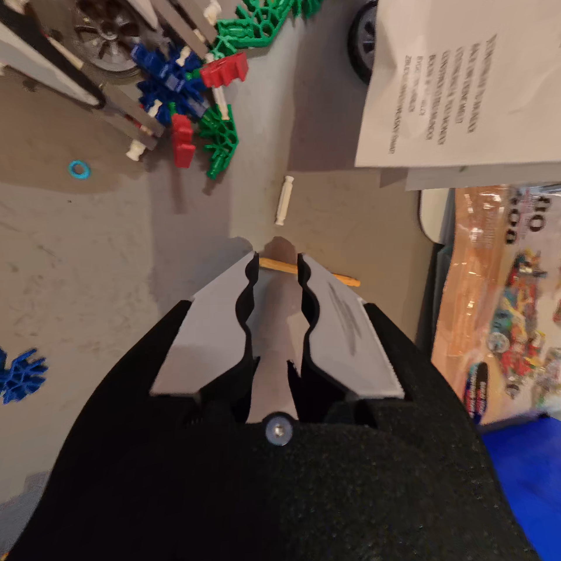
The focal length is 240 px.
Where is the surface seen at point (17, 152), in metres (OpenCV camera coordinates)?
(-0.144, -0.070, 0.129)

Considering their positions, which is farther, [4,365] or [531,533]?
[531,533]

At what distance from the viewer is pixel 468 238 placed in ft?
0.62

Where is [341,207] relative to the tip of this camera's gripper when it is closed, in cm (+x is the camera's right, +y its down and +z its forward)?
(4.6, -4.1, 2.6)

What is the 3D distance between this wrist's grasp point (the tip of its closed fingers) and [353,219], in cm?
7.2

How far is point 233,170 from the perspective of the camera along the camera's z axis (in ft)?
0.51

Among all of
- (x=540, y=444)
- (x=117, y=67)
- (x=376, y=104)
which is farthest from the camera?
(x=540, y=444)

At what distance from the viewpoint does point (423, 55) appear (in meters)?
0.08

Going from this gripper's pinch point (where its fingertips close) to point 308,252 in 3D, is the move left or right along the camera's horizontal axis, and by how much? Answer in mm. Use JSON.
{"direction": "right", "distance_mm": 21}

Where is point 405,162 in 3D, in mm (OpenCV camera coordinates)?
(45, -42, 84)

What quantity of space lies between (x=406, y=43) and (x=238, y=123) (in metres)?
0.10

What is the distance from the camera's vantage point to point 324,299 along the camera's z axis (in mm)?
97

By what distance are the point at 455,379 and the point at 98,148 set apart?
0.32m

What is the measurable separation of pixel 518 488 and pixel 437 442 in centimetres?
26.7

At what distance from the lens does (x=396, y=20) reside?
0.258 feet

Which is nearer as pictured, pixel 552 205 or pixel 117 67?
pixel 117 67

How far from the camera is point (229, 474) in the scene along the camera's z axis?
45mm

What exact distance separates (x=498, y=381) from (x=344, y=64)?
0.31m

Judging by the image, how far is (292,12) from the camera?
0.15 metres

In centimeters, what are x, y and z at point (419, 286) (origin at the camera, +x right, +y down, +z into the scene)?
(12.3, 0.5, 20.9)

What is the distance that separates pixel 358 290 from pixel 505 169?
11.2 cm

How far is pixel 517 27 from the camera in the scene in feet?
0.22

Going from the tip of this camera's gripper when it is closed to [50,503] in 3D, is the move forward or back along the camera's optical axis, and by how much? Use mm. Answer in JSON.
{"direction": "back", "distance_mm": 108}

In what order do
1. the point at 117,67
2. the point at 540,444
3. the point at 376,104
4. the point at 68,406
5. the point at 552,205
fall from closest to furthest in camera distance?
the point at 376,104 → the point at 117,67 → the point at 68,406 → the point at 552,205 → the point at 540,444

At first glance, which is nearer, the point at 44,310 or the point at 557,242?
the point at 44,310

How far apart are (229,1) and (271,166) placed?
92 mm

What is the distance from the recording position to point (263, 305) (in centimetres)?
17.9
